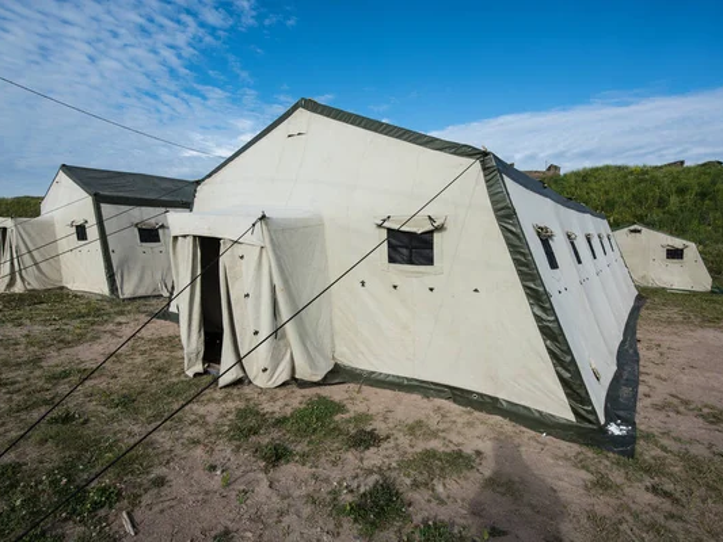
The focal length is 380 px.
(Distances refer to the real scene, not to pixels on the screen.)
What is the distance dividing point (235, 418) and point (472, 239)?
3.88m

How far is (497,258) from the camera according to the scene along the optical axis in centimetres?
479

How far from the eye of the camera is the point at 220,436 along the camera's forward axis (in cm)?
451

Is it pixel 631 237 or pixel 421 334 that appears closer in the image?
pixel 421 334

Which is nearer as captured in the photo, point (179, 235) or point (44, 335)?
point (179, 235)

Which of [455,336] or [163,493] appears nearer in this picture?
[163,493]

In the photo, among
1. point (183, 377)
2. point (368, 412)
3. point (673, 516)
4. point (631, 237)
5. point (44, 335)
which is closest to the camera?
point (673, 516)

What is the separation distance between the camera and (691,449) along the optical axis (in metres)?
4.31

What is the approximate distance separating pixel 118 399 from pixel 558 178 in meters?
32.0

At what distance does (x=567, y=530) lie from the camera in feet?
10.4

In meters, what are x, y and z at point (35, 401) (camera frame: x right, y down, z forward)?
(-4.57, 1.84, 5.24)

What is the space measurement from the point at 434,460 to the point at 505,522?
3.07 ft

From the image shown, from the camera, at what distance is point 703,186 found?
22692 mm

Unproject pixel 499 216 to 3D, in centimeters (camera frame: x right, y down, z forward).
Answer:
(170, -67, 467)

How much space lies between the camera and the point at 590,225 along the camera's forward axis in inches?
381

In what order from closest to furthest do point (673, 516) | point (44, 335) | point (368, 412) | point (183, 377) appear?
point (673, 516) → point (368, 412) → point (183, 377) → point (44, 335)

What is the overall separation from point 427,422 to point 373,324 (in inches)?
62.5

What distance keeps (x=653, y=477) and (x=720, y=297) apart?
12.2 m

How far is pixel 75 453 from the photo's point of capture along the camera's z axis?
13.5 ft

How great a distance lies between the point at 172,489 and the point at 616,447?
4677 millimetres

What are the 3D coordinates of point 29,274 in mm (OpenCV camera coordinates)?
(-11068, 115, 12433)

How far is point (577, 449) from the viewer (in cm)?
428

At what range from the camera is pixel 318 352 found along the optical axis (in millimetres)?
5851
